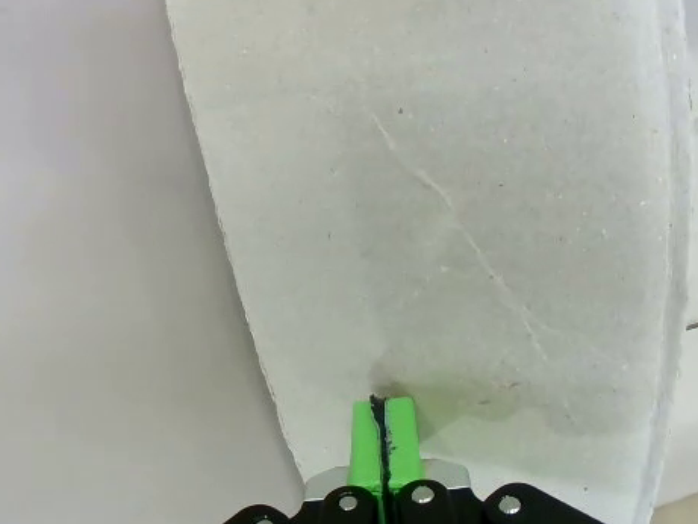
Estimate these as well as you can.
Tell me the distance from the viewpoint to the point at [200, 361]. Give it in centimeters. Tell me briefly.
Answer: The distance between the lens and the point at [200, 361] is 22.5 cm.
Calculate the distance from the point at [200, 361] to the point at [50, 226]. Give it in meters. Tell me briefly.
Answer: The point at [200, 361] and the point at [50, 226] are 0.085 m apart.
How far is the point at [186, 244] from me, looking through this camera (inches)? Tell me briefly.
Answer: The distance from the camera to the point at [186, 244] is 8.1 in.
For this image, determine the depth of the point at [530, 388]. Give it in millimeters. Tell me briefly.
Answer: From the lens, the point at [530, 388] is about 136 mm away.
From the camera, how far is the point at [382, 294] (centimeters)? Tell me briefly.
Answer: The range from the camera to the point at [382, 294] is 14.1 cm.
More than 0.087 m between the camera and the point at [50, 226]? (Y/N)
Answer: Y
